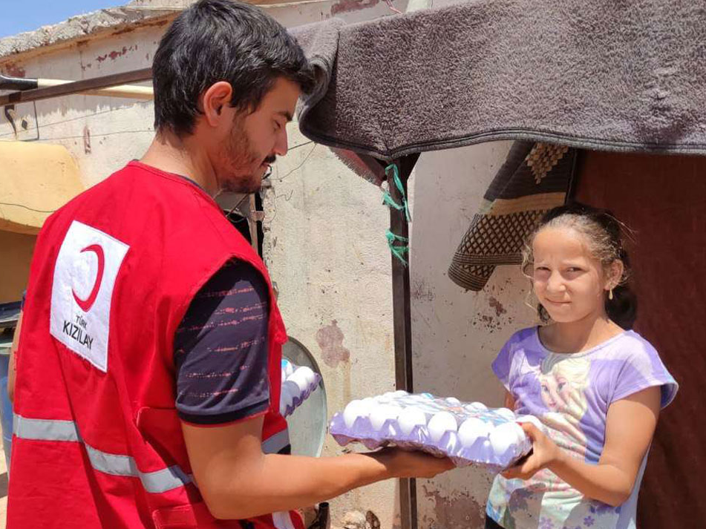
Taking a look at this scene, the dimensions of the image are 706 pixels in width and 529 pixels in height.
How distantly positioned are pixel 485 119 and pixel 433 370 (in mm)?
1849

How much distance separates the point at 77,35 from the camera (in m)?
4.90

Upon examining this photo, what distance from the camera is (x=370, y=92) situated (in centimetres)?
203

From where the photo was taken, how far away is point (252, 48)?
1.06 meters

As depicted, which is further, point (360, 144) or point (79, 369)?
point (360, 144)

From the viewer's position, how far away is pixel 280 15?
399cm

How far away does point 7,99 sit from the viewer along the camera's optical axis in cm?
312

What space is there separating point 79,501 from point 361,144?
4.45 feet

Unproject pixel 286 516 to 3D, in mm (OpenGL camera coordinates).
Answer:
(-117, -447, -1175)

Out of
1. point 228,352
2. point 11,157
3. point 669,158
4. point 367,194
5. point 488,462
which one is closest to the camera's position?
point 228,352

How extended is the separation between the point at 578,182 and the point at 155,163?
6.49ft

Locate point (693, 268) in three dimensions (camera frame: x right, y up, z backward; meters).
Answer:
(1.29, -0.02, -2.49)

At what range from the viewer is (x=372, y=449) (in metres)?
1.37

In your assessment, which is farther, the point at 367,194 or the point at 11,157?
the point at 11,157

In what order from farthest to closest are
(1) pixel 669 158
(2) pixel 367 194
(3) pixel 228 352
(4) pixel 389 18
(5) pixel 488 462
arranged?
1. (2) pixel 367 194
2. (1) pixel 669 158
3. (4) pixel 389 18
4. (5) pixel 488 462
5. (3) pixel 228 352

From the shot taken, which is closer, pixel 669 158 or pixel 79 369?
pixel 79 369

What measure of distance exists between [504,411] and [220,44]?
950 millimetres

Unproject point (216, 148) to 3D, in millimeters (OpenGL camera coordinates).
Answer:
(-227, 194, -1120)

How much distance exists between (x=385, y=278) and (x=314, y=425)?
88 cm

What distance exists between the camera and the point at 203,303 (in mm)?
937

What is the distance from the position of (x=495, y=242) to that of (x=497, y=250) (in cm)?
4

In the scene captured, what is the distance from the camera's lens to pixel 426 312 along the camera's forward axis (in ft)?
11.2

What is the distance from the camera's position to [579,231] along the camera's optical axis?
5.24 ft
